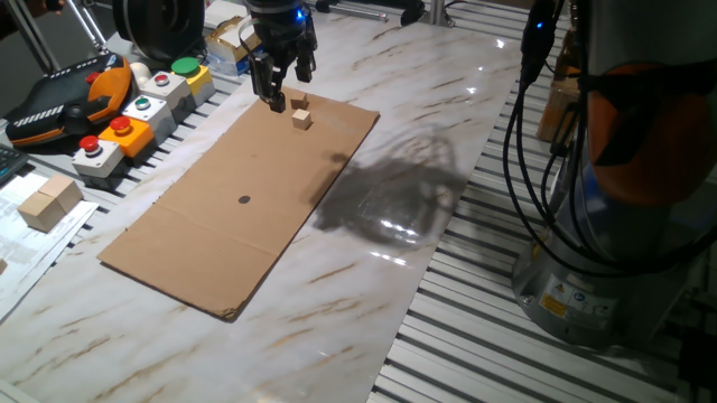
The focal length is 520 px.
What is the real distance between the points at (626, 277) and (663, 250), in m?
0.058
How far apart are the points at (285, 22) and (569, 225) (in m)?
0.477
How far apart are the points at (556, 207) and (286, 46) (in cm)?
45.5
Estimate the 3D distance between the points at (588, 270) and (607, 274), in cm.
2.3
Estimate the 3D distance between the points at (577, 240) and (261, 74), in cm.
49.2
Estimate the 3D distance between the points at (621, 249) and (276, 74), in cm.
53.7
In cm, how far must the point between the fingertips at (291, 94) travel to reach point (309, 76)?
4.6
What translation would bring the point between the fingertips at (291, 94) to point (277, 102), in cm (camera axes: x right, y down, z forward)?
-1.7, 2.2, -4.5
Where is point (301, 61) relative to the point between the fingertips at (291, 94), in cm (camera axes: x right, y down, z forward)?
1.7, -5.5, -0.2
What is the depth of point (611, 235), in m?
0.659
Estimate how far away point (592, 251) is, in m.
0.666
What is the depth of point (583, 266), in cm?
68.2
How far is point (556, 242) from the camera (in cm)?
70.2
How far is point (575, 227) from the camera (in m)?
0.680
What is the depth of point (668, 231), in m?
0.661
